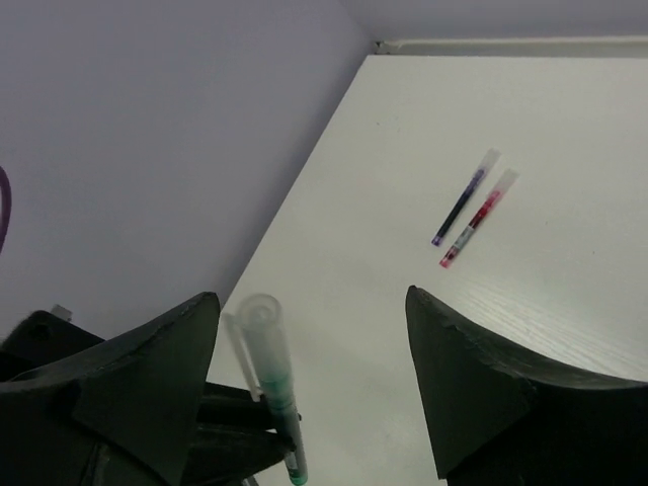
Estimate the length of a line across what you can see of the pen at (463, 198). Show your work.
True span ≈ 14.2 cm
Edge pixels: (433, 244), (496, 150)
Apparent span = √((496 - 433)² + (244 - 150)²) = 113 px
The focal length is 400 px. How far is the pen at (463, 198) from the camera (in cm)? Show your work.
Distance = focal length · true span / apparent span = 400 · 14.2 / 113 = 50.3 cm
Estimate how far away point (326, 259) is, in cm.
62.9
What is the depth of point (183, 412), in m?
0.11
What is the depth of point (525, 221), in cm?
44.2
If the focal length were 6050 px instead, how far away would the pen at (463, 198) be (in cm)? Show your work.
Distance = focal length · true span / apparent span = 6050 · 14.2 / 113 = 760.3 cm
